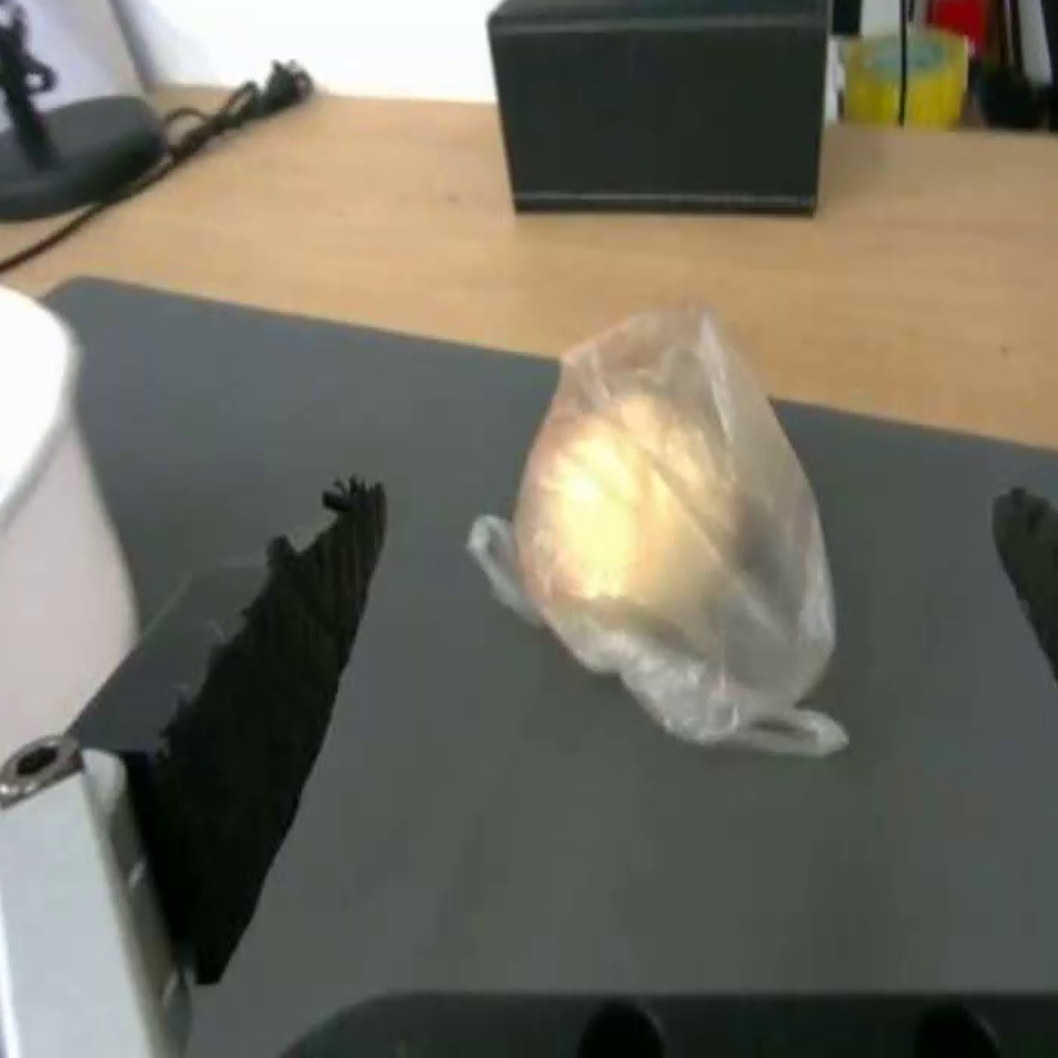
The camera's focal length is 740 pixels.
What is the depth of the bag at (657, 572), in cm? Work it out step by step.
Physical size ≈ 9.1 cm
Edge pixels: (550, 626), (811, 496)
Apparent size = sqrt((811 - 550)^2 + (626 - 496)^2) = 292 px
Depth = focal length * physical size / apparent size = 740 * 9.1 / 292 = 23.1 cm
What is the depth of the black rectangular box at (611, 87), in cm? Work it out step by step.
Physical size ≈ 19.5 cm
Edge pixels: (497, 87), (824, 87)
Apparent size = 824 - 497 = 327 px
Depth = focal length * physical size / apparent size = 740 * 19.5 / 327 = 44.1 cm
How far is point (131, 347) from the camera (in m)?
0.42
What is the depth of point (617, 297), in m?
0.40
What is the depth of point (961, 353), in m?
0.34
